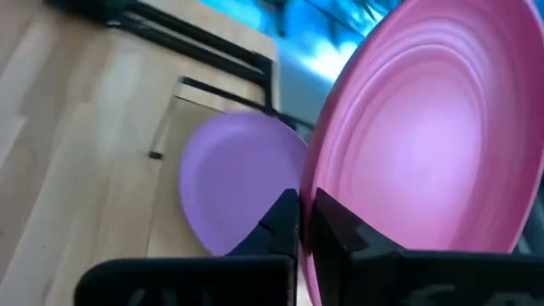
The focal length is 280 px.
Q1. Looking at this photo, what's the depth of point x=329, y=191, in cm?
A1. Point x=329, y=191 has a depth from the camera of 12.8 cm.

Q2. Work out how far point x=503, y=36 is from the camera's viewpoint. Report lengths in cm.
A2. The depth of point x=503, y=36 is 15.5 cm.

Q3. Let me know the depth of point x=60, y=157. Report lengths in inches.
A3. In this image, the depth of point x=60, y=157 is roughly 14.5 in.

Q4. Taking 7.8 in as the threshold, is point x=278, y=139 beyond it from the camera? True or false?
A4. True.

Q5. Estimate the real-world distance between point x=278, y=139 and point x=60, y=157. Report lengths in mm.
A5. The 3D distance between point x=278, y=139 and point x=60, y=157 comes to 297 mm.

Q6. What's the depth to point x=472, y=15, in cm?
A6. The camera sees point x=472, y=15 at a depth of 14.2 cm.

